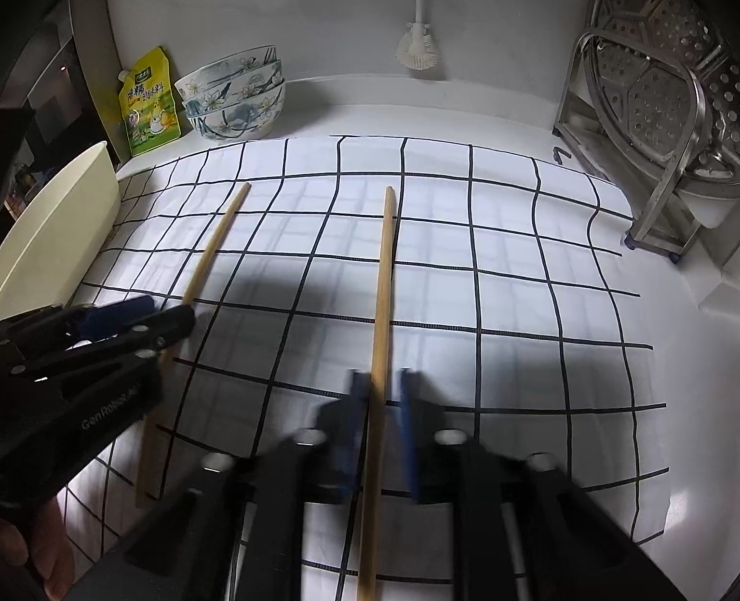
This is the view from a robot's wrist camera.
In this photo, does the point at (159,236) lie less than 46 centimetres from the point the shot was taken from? yes
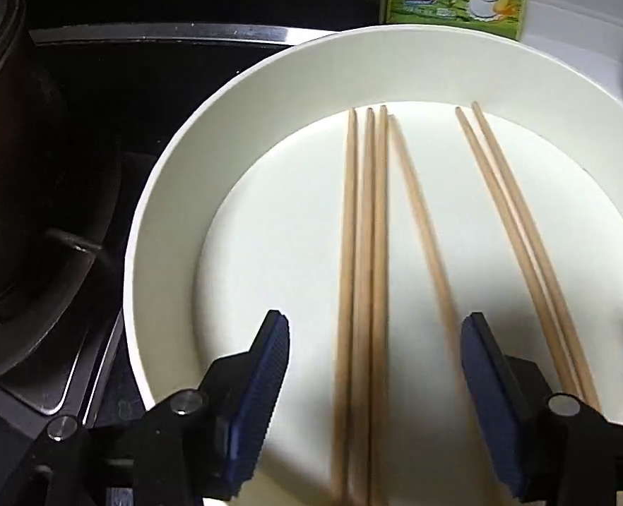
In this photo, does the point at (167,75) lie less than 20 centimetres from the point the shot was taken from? no
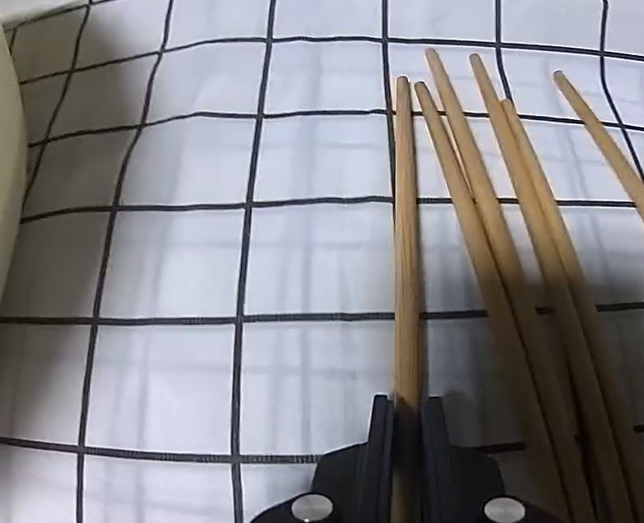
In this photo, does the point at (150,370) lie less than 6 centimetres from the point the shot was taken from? no
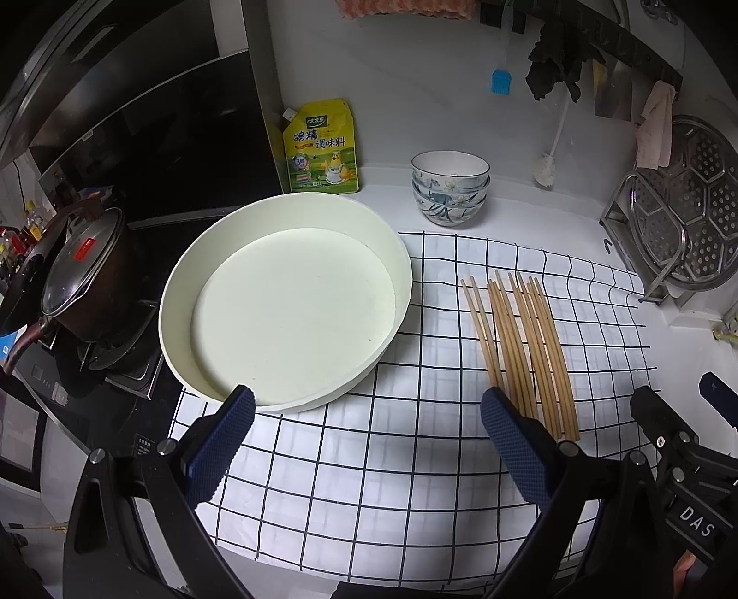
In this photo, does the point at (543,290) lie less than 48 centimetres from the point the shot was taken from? yes
